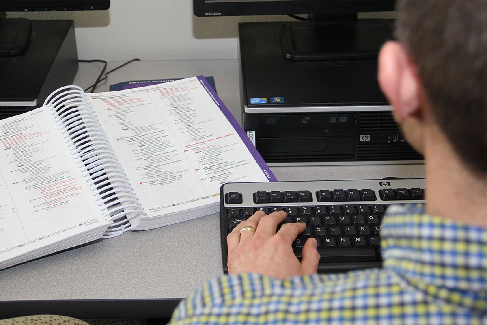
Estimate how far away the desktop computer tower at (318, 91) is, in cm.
88.8
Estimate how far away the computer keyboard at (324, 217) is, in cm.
74.2
